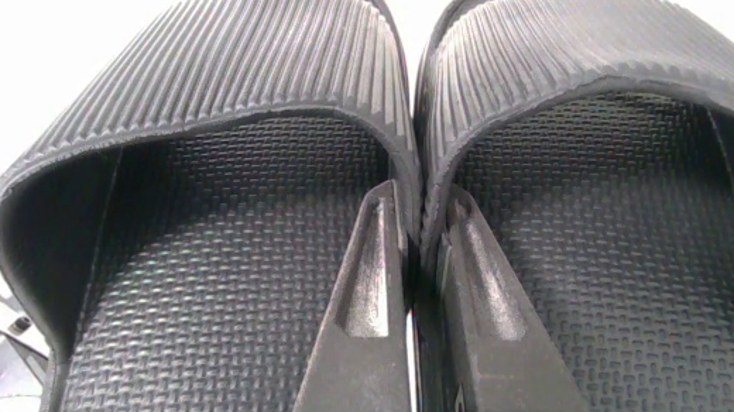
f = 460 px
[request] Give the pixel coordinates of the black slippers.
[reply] (218, 250)
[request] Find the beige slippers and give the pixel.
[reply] can't see any beige slippers
